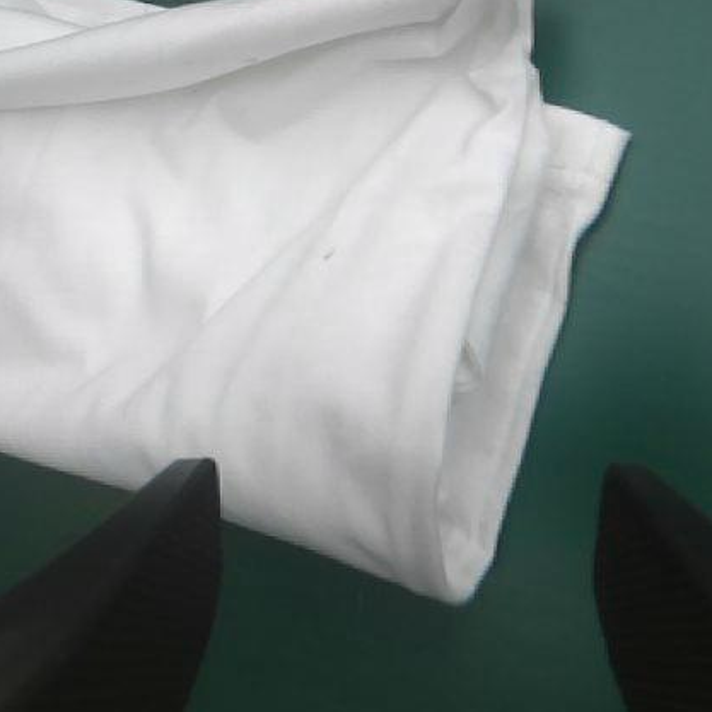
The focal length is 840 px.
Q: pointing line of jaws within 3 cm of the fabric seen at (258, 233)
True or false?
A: false
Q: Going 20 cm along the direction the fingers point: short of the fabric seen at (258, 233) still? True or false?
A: false
